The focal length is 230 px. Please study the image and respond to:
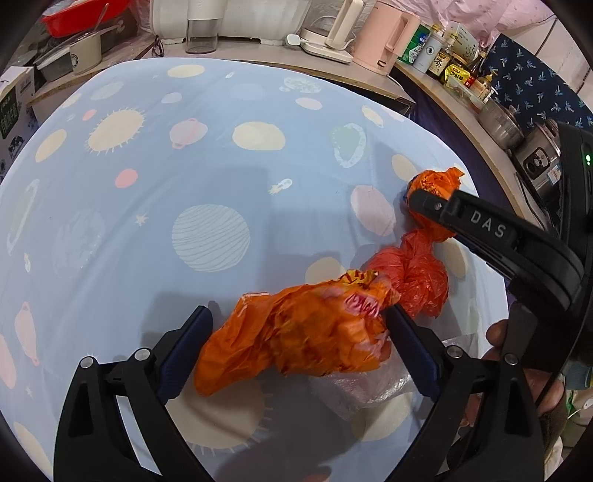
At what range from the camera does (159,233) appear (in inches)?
4.82

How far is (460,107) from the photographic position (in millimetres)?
509

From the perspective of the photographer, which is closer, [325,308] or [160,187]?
[325,308]

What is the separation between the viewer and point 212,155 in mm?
160

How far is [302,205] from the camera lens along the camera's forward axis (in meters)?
0.16

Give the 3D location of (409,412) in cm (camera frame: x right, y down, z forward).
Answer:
(8.1, 12.3, 11.4)

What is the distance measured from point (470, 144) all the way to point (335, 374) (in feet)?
2.06

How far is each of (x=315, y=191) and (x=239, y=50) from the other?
0.45 metres

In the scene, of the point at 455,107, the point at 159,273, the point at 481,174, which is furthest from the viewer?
the point at 455,107

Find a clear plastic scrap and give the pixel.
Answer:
(370, 389)

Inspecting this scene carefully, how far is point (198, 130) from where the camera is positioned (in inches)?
6.64

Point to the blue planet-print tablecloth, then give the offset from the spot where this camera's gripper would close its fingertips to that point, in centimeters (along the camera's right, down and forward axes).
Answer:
(148, 223), offset (-9.5, -4.6, -0.8)

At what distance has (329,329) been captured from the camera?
0.279 feet

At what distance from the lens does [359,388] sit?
0.11 meters

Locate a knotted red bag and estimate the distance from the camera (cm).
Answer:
(418, 274), 12.4 cm

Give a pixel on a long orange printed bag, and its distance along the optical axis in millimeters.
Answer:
(297,333), 89 millimeters

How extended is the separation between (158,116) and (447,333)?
328 millimetres

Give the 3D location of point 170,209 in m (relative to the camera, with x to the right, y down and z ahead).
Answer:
(-0.082, -0.020, 0.131)

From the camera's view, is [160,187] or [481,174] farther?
[481,174]

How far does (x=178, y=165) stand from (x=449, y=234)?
0.719 ft

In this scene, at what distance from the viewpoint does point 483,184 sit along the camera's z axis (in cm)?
42.5
